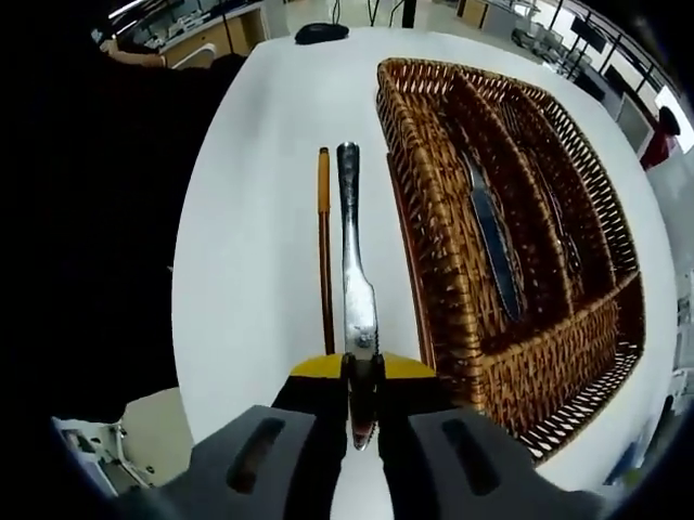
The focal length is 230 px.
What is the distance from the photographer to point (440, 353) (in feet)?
0.410

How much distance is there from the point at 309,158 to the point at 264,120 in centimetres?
8.9

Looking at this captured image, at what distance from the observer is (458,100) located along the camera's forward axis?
18.7cm

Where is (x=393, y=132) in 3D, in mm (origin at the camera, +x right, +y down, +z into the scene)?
(27, -100, 171)

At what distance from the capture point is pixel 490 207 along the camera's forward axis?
6.43 inches

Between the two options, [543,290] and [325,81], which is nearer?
[543,290]

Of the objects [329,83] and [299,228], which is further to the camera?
[329,83]

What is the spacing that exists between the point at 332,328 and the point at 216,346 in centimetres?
9.4

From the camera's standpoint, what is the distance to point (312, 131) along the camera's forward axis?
19.7 centimetres

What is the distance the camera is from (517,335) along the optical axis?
4.49 inches

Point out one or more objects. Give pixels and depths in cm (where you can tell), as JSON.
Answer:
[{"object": "thin brown stick", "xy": [323, 248], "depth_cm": 16.1}, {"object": "tray", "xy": [434, 248], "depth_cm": 12.5}, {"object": "silver knife", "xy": [352, 260]}]

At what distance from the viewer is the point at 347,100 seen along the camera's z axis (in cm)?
21.3

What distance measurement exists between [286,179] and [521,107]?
0.893 ft

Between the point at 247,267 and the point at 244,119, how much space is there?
0.180 meters

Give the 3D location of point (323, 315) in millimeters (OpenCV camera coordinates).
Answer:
(-24, 43, 147)

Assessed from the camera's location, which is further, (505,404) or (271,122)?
(271,122)

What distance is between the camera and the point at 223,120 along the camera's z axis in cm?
21.1

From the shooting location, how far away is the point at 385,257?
16.0 cm
